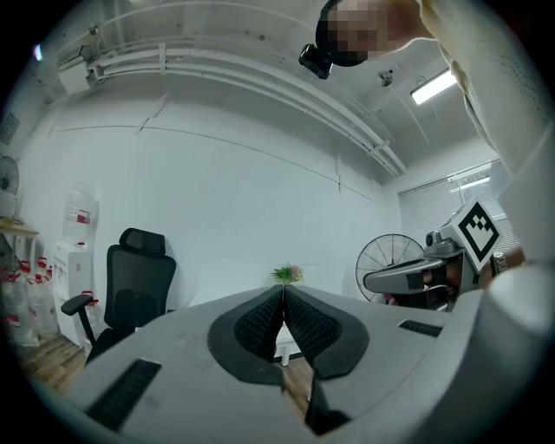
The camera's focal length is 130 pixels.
Between point (x=302, y=227) and point (x=197, y=278), what's the distance?
[A] 103.3cm
[B] 210.6cm
A
How far from the camera would you say point (x=180, y=211) is?
[A] 182.8cm
[B] 88.5cm
[C] 377.8cm
B
i need the depth for point (x=324, y=168)
[A] 161.0cm
[B] 86.4cm
A
Please estimate how far point (x=324, y=168) lies from point (x=211, y=144).
[A] 88.8cm
[B] 136.5cm
B
I want to know how far point (x=186, y=179) is from the camera.
[A] 93.2cm
[B] 187.9cm
A
From the camera, how far is point (x=211, y=144)?
[A] 186.4cm
[B] 106.5cm
B
